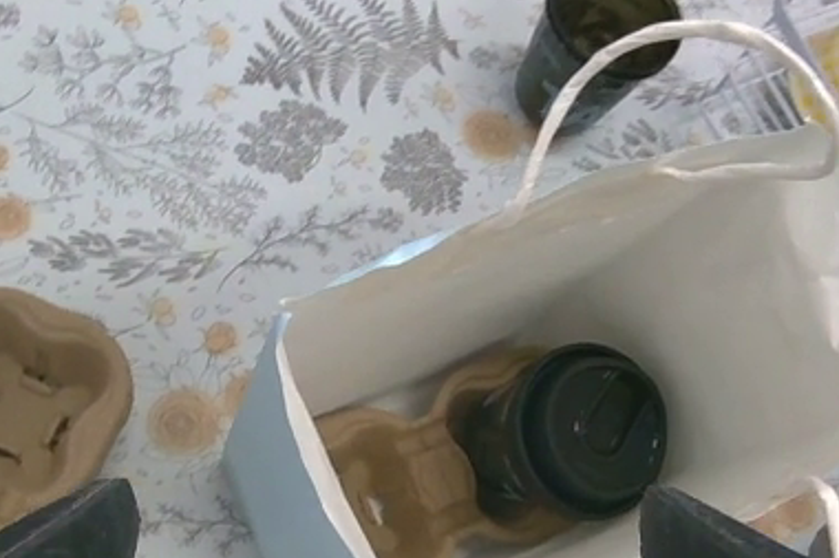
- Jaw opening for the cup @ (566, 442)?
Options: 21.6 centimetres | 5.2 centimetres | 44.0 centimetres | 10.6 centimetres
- 10.6 centimetres
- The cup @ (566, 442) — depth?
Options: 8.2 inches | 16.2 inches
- 16.2 inches
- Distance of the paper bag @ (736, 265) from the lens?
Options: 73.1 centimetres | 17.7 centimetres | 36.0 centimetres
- 36.0 centimetres
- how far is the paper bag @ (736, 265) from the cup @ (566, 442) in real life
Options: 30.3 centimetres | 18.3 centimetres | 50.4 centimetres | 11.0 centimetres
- 11.0 centimetres
